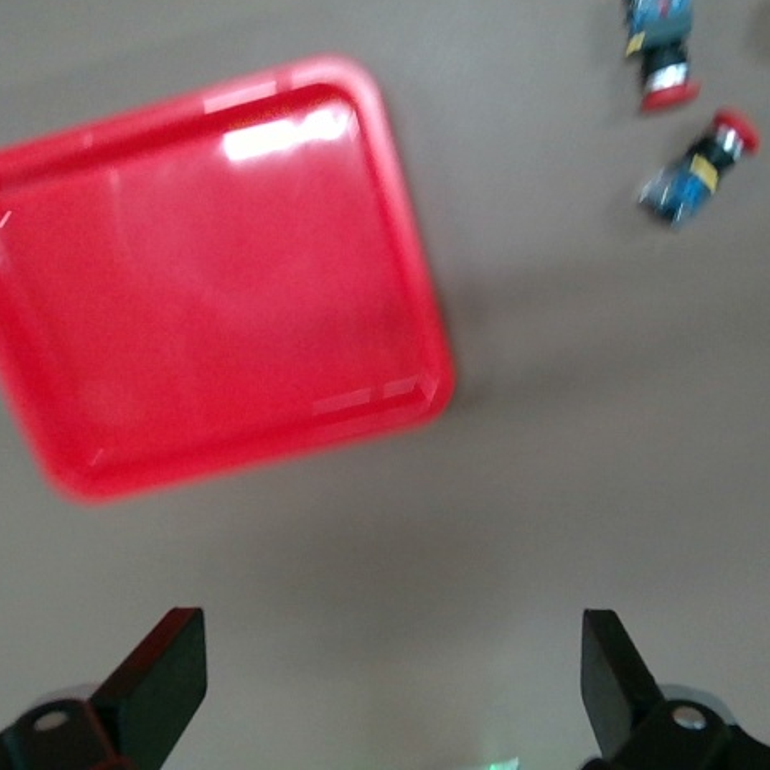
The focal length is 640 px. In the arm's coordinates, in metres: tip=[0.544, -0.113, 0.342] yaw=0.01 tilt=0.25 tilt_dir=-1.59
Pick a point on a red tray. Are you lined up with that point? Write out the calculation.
Red tray: pixel (187, 279)
Spot straight below the gripper: (424, 315)
Error right in the image: about -0.184 m
Error up in the image: about 0.026 m
Image right, in the arm's axes = (cos(yaw), sin(yaw)) = (cos(0.01), sin(0.01)) = (1.000, 0.010)
Image up, in the arm's axes = (-sin(yaw), cos(yaw)) = (-0.010, 1.000)
Move = error right * image right + error up * image up = -0.184 * (1.000, 0.010) + 0.026 * (-0.010, 1.000) = (-0.184, 0.024) m
Goal = tip + move = (0.544, -0.113) + (-0.184, 0.024) = (0.360, -0.089) m
Distance to move = sqrt((-0.184)^2 + 0.024^2) = 0.186 m
Lined up (within 0.02 m)? 0.186 >= 0.02, so no
